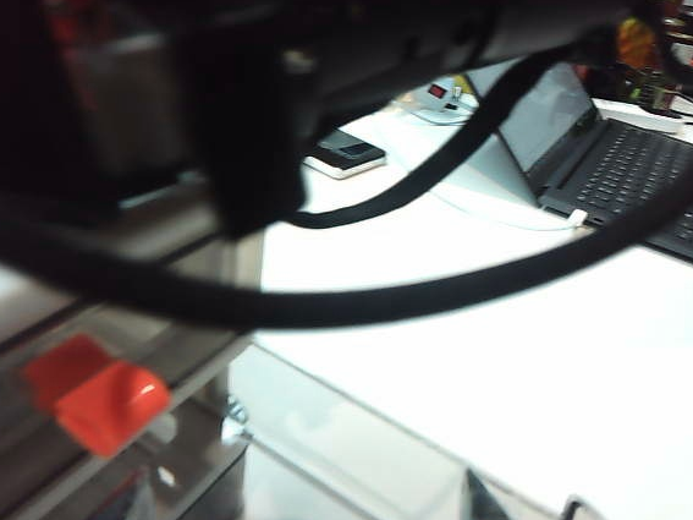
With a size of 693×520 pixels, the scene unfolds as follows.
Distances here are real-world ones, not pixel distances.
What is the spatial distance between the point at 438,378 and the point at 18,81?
0.238 m

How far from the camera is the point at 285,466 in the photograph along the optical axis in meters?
0.239

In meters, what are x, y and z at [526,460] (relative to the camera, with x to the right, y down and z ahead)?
(0.085, 0.094, 0.258)

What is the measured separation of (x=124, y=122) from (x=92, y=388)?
0.176ft

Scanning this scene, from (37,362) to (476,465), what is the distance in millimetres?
198

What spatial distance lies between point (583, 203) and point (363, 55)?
379 mm

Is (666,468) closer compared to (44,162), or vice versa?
(44,162)

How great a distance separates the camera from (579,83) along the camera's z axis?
0.612 metres

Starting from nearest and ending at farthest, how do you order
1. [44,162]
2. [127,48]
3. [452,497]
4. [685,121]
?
[127,48], [44,162], [452,497], [685,121]

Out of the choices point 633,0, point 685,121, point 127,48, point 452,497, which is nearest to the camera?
point 127,48

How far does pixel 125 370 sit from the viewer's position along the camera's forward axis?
0.116 metres

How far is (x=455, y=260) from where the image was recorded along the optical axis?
383 millimetres

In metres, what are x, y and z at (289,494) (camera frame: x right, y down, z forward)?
(-0.024, 0.097, 0.228)

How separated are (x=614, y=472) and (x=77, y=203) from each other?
260 mm

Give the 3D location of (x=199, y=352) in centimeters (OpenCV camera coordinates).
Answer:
(-4.0, 2.6, 15.3)

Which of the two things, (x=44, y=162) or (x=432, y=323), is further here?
(x=432, y=323)

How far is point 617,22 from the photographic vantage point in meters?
0.143

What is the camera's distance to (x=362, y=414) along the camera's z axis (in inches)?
10.46

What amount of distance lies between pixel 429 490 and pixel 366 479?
28mm

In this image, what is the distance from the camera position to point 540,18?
0.427 feet

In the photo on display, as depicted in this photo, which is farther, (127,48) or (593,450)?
(593,450)

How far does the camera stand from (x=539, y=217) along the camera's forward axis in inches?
17.42

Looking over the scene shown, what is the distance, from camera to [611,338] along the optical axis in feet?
1.116
